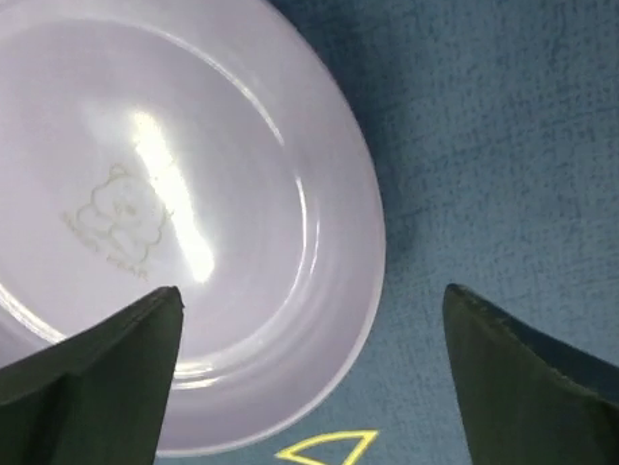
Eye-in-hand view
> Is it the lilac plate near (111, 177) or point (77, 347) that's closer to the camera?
point (77, 347)
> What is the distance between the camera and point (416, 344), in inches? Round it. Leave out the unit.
8
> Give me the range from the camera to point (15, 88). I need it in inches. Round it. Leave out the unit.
7
